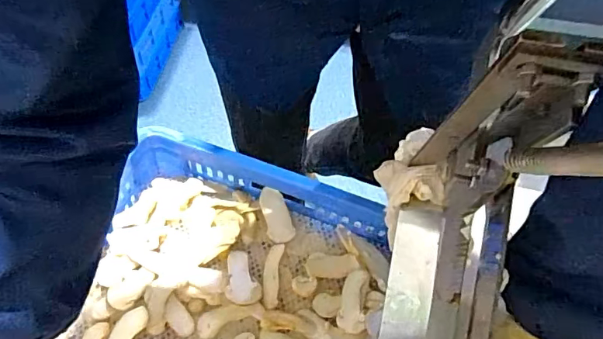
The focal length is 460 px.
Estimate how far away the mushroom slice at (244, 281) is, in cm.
55.4
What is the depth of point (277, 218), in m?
0.587
